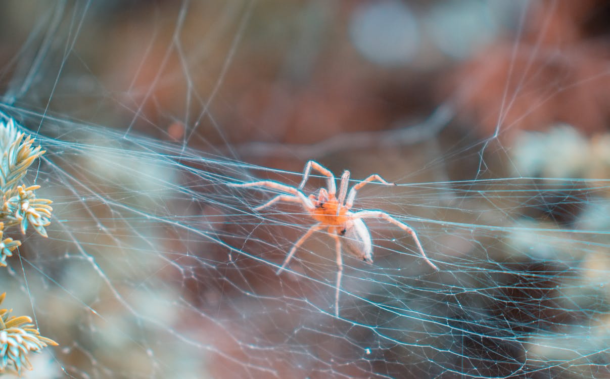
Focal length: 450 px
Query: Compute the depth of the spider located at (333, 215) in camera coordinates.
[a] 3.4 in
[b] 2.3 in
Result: [b]
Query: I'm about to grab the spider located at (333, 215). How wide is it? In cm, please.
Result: 1.8 cm
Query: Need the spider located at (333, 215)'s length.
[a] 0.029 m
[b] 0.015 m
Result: [a]
